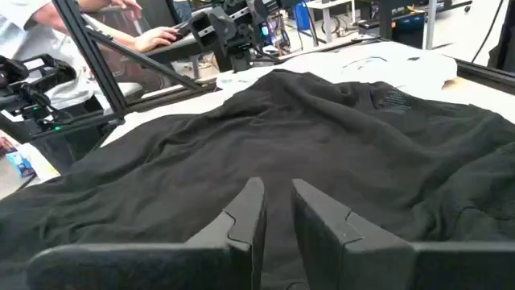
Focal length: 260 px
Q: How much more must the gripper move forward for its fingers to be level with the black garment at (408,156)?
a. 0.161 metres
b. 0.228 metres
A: a. 0.161 metres
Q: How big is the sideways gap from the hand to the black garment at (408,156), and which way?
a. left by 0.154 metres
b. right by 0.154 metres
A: b. right by 0.154 metres
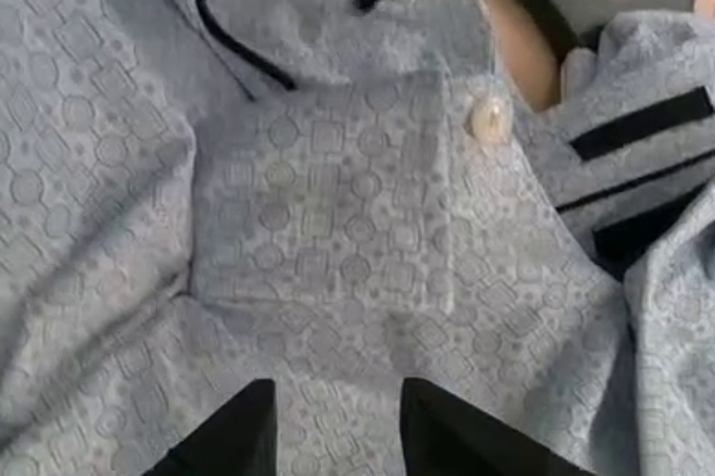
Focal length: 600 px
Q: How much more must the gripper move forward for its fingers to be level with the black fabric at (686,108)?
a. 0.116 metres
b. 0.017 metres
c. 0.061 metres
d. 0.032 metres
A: a. 0.116 metres
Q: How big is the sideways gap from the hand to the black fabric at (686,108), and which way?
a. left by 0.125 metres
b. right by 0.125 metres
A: b. right by 0.125 metres
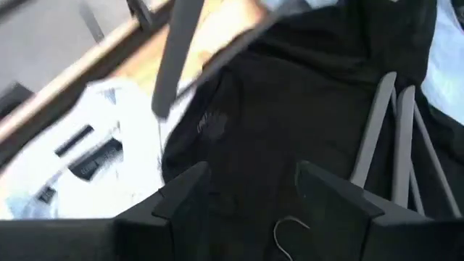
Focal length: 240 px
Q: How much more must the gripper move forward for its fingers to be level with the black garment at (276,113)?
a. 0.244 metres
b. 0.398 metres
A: a. 0.244 metres
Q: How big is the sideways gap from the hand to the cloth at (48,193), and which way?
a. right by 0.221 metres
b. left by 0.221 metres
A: b. left by 0.221 metres
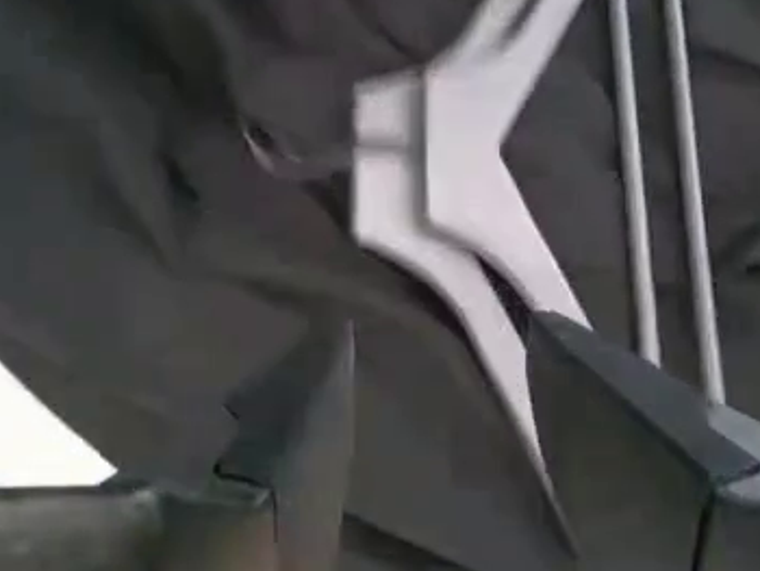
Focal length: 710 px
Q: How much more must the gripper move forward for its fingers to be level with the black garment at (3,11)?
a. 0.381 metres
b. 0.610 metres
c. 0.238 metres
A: c. 0.238 metres
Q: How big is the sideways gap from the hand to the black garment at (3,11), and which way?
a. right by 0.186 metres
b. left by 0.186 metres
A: b. left by 0.186 metres
